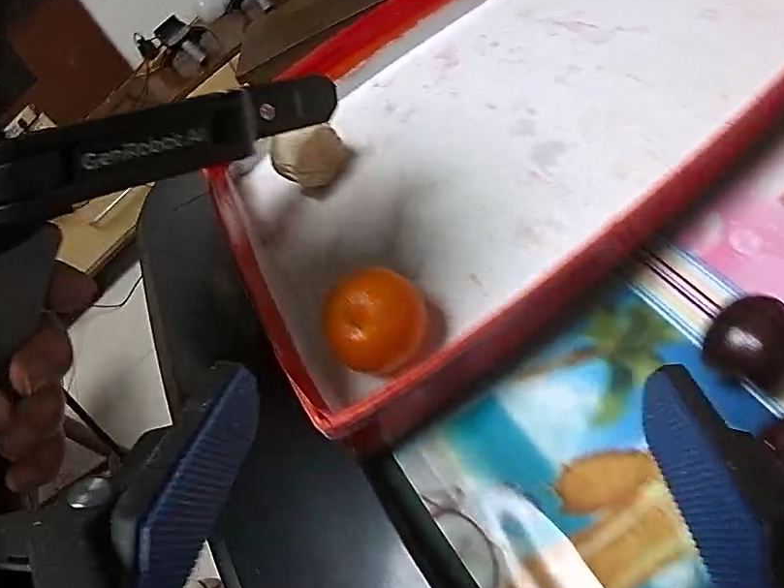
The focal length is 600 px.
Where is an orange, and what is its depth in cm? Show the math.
Location: (373, 312)
Edges: (338, 357), (412, 284)
Apparent size = sqrt((412 - 338)^2 + (357 - 284)^2) = 104 px
True size: about 3.4 cm
Distance = focal length * true size / apparent size = 600 * 3.4 / 104 = 19.6 cm
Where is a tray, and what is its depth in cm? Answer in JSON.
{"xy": [546, 98], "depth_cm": 25.9}
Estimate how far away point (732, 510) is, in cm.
7.4
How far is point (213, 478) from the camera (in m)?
0.090
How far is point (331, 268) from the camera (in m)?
0.242
